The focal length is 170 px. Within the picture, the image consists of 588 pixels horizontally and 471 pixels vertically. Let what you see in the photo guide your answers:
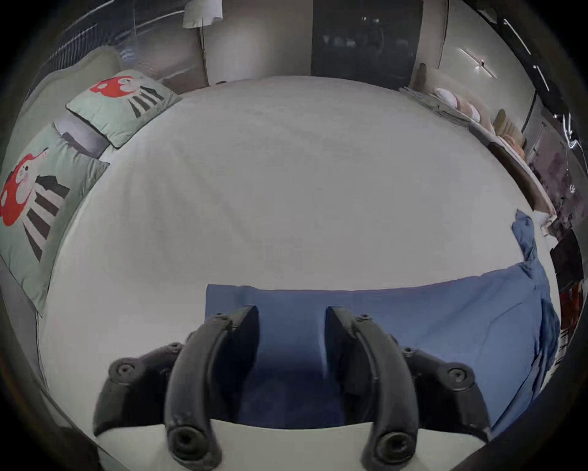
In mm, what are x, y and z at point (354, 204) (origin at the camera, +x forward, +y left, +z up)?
(161, -58, 30)

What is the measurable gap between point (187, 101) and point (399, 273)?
0.83 meters

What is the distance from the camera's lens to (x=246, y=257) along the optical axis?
5.20 inches

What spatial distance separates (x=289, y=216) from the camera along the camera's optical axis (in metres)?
0.15

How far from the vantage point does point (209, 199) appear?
0.542 feet

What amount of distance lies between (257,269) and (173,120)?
1.708ft

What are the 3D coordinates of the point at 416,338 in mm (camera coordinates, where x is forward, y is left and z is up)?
(93, -90, -76)

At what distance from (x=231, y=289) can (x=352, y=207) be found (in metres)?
0.13

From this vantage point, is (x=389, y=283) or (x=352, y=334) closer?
(x=352, y=334)

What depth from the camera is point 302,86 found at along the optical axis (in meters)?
0.45

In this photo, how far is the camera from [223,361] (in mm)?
56

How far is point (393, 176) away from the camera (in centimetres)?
18.7

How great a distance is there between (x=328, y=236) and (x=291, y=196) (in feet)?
0.18

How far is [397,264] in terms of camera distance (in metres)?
0.13

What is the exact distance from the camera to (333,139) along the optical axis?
0.23m

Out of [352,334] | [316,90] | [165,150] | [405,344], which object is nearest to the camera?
[352,334]

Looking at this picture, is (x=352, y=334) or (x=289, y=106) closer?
(x=352, y=334)

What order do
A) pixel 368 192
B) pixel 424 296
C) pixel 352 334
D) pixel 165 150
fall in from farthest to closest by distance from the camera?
1. pixel 165 150
2. pixel 368 192
3. pixel 424 296
4. pixel 352 334

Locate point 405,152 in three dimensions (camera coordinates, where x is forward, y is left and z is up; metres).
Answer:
(0.224, -0.179, 0.134)

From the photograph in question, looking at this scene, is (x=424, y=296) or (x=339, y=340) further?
(x=424, y=296)

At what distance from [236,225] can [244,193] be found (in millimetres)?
39

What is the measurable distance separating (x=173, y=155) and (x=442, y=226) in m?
0.39

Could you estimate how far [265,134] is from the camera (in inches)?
9.33
